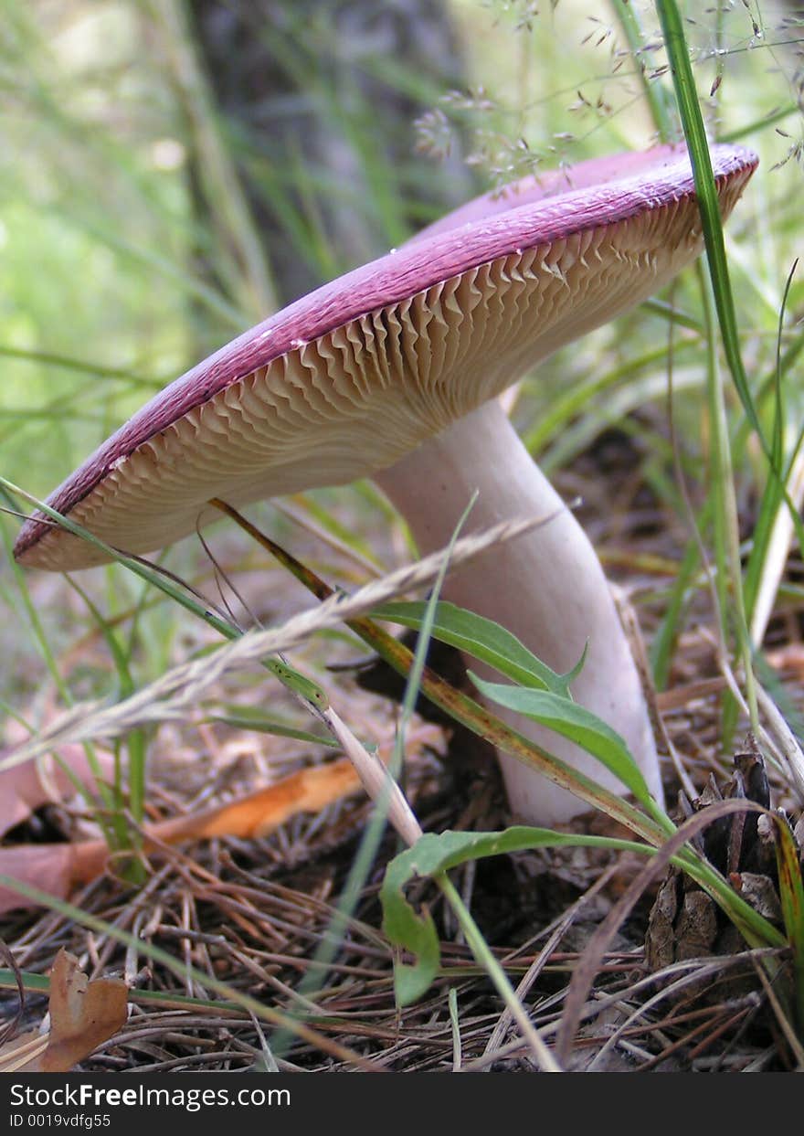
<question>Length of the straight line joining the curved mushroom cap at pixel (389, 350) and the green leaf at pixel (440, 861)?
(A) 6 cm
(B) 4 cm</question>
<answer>(A)</answer>
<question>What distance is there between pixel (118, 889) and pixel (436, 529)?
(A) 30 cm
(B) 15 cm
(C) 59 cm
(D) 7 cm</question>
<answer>(D)</answer>
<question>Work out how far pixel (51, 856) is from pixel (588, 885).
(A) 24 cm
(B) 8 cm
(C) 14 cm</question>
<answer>(B)</answer>
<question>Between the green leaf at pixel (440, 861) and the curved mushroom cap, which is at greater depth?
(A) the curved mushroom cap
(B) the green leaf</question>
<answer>(A)</answer>
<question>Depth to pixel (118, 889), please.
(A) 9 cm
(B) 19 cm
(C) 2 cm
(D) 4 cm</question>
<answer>(B)</answer>
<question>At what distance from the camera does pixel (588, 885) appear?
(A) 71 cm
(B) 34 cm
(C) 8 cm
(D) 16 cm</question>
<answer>(D)</answer>
